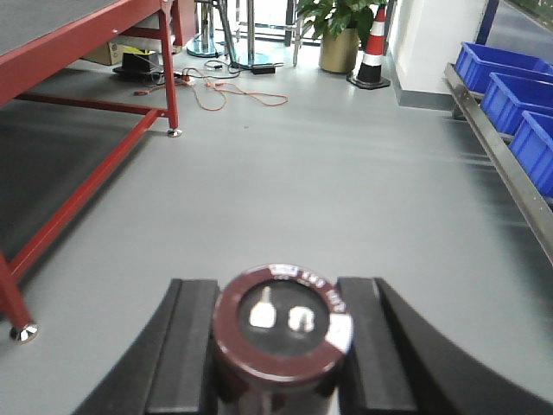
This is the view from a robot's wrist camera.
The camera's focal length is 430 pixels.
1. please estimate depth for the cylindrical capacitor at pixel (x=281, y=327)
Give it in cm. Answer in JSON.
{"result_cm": 9.7}
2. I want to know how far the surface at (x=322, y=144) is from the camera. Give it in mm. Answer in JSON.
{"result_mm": 2307}
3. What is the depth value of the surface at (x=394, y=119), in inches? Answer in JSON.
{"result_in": 101.4}
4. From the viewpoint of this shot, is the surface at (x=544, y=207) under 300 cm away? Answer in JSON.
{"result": true}
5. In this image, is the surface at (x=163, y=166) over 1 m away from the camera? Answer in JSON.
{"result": true}
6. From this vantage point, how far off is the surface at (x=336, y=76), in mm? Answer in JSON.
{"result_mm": 3095}
